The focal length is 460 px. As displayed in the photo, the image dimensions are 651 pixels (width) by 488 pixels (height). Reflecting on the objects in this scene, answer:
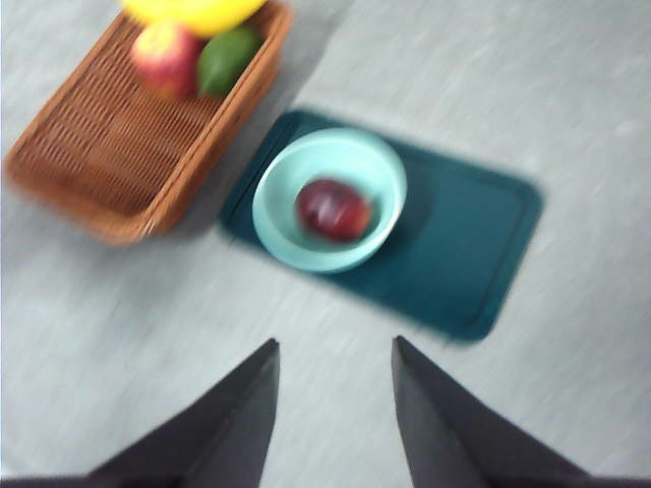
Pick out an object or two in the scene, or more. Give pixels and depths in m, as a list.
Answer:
- small dark purple plum (333,208): 0.369 m

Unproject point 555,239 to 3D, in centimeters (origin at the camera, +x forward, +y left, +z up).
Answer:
(38.2, -18.4, 0.3)

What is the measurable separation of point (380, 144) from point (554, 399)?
0.857 feet

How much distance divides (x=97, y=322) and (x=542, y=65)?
0.489 metres

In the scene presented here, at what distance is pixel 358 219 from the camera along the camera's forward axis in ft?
1.224

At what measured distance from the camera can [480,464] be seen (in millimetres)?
68

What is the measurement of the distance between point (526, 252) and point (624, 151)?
0.128 metres

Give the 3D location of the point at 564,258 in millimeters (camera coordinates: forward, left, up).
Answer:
(374, -187, -13)

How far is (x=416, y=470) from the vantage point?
0.100m

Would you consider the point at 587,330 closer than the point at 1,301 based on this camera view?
Yes

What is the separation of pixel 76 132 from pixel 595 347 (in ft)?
1.702

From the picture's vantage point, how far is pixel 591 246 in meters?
0.374

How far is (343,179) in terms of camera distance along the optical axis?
41.4 centimetres

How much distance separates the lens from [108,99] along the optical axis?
0.493 m

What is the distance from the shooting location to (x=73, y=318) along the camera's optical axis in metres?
0.433

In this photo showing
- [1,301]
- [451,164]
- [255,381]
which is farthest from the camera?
[1,301]

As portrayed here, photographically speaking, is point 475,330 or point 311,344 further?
point 311,344

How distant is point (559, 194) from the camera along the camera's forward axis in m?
0.396
